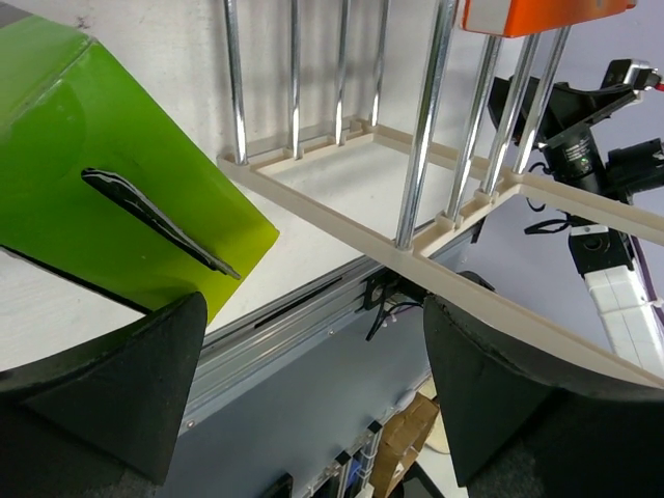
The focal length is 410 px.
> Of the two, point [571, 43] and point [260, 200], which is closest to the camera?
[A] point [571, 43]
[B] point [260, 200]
[B] point [260, 200]
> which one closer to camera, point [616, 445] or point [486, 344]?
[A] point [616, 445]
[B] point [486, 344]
[A] point [616, 445]
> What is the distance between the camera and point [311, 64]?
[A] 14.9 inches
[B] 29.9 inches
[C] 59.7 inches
[A] 14.9 inches
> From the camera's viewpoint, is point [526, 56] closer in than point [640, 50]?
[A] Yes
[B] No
[A] Yes
